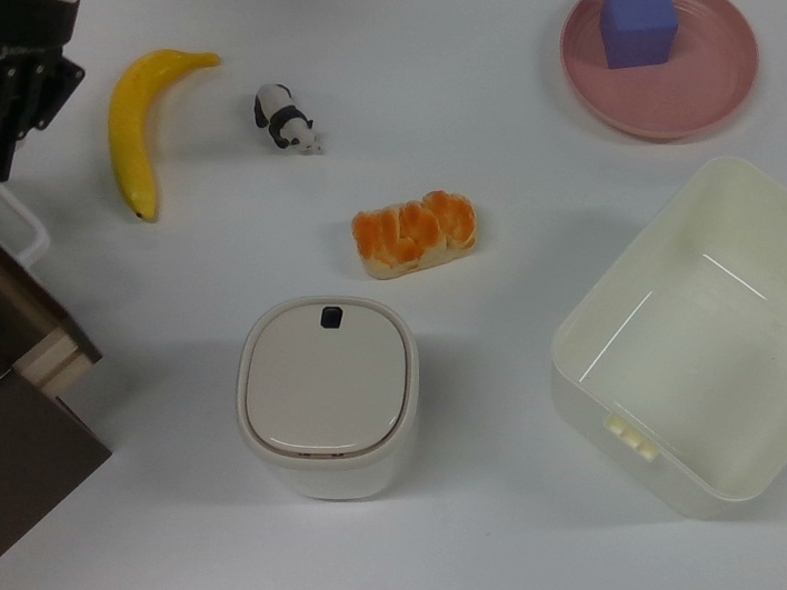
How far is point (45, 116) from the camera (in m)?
0.763
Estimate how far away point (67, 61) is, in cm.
76.3
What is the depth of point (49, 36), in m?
0.686
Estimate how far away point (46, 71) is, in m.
0.727
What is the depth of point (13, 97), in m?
0.727
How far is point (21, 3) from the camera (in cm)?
66.3
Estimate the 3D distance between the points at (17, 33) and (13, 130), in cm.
9.8
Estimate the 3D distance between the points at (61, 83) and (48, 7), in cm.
10.0
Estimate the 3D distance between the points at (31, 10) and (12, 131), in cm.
11.7
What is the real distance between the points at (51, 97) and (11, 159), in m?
0.058
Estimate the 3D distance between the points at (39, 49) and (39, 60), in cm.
3.9
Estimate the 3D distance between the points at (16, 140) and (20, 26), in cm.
11.9
